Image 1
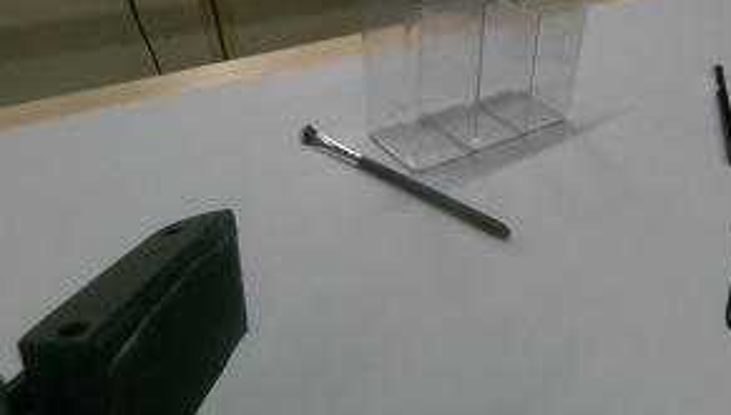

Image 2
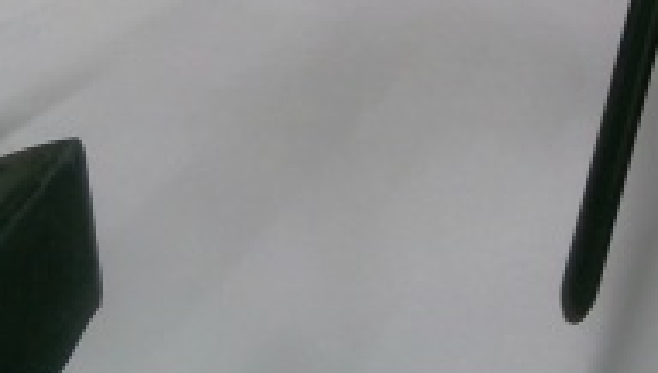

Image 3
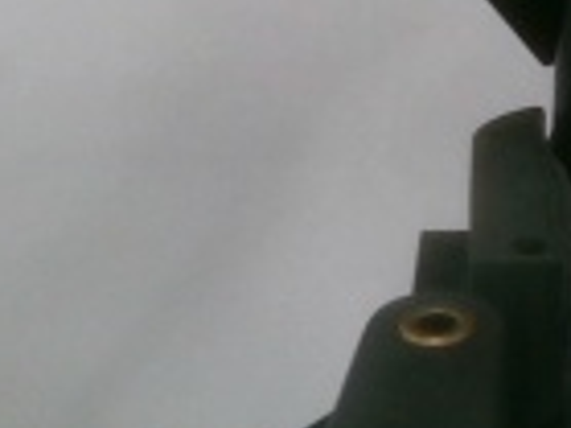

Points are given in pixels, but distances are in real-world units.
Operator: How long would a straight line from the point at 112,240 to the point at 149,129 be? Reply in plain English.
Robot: The distance of the point at 112,240 from the point at 149,129 is about 4.1 centimeters.
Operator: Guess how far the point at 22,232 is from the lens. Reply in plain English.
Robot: In camera coordinates, the point at 22,232 has a depth of 23.5 centimeters.
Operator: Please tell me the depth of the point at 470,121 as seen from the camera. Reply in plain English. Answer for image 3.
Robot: Measured from the camera, the point at 470,121 is 26.6 centimeters away.
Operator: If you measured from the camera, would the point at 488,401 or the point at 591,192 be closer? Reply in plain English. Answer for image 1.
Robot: Comparing the point at 488,401 with the point at 591,192, the nearer to the camera is the point at 488,401.
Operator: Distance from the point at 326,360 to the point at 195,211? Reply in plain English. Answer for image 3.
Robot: The point at 195,211 and the point at 326,360 sit about 5.6 centimeters from each other.
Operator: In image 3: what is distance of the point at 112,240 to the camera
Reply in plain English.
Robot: Relative to the camera, the point at 112,240 sits at a depth of 23.3 centimeters.
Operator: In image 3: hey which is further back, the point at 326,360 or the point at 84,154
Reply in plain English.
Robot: Comparing the point at 84,154 and the point at 326,360, the more distant object is the point at 84,154.
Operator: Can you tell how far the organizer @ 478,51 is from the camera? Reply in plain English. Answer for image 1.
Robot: From the lens, the organizer @ 478,51 is about 28.0 centimeters away.
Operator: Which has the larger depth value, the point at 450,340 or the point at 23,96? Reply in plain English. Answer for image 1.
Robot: Between the point at 450,340 and the point at 23,96, the one lying at greater depth is the point at 23,96.
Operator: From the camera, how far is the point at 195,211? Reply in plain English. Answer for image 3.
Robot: Measured from the camera, the point at 195,211 is 24.0 centimeters away.
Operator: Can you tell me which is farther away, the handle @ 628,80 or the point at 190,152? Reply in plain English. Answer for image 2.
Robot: Comparing how far the handle @ 628,80 and the point at 190,152 are from the camera, the farther is the point at 190,152.
